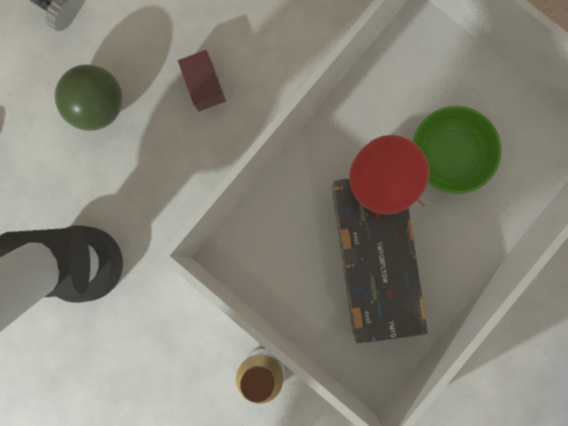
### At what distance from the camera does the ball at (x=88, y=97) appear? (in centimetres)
approximately 69.4 centimetres

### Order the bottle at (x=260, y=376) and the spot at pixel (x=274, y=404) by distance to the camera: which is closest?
the bottle at (x=260, y=376)

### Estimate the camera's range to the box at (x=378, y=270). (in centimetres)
approximately 67.2 centimetres

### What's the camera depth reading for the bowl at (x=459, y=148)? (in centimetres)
approximately 73.5 centimetres

